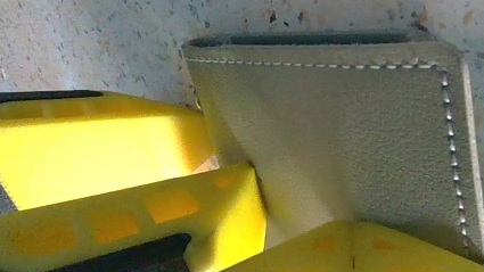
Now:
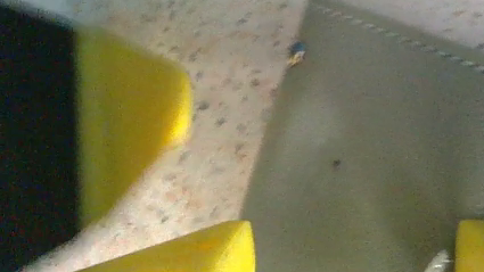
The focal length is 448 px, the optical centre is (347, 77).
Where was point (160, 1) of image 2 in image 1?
[165, 40]
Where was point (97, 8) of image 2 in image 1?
[121, 47]
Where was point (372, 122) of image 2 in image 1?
[370, 198]
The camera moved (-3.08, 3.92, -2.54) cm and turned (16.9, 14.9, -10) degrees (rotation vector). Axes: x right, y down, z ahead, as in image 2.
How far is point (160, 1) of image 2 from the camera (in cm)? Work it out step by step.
In image 1: (165, 40)
Lens distortion: small
With the camera's turn undone = (165, 40) rotated by (-16.9, -14.9, 10) degrees = (6, 130)
Parallax in x = 6 - 160 = -154 px
Pixels from centre = 6 - 347 = -341 px
Depth = (focal length * move right - pixels from centre * move ahead) / parallax = (448 * (-3.08) - (-341) * (-2.54)) / (-154) = (-1379.84 - 866.14) / (-154) = -2245.98 / (-154) = 14.6 cm
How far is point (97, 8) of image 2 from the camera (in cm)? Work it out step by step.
In image 1: (121, 47)
Lens distortion: small
With the camera's turn undone = (121, 47) rotated by (-16.9, -14.9, 10) degrees = (-57, 129)
Parallax in x = -57 - 97 = -154 px
Pixels from centre = -57 - 347 = -404 px
Depth = (focal length * move right - pixels from centre * move ahead) / parallax = (448 * (-3.08) - (-404) * (-2.54)) / (-154) = (-1379.84 - 1026.16) / (-154) = -2406 / (-154) = 15.6 cm
